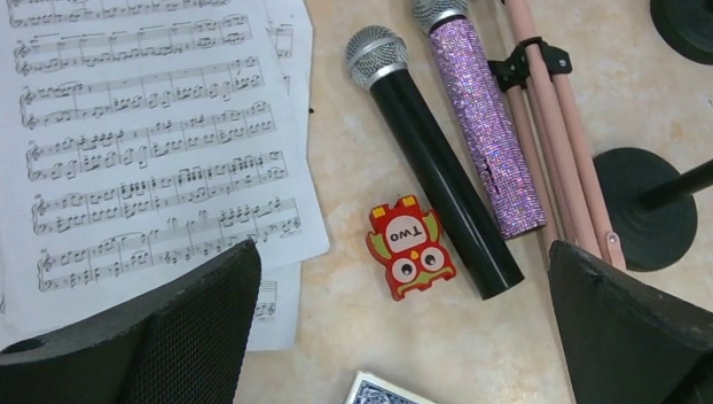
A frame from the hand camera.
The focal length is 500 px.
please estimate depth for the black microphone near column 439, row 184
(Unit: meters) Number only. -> 0.365
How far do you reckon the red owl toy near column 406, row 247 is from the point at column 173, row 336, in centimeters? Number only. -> 27.5
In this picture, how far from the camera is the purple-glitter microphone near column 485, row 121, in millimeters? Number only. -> 381
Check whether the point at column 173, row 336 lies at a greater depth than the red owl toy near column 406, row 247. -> no
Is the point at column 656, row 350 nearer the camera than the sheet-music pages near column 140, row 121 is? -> yes
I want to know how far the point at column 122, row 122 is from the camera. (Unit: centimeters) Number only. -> 38.9
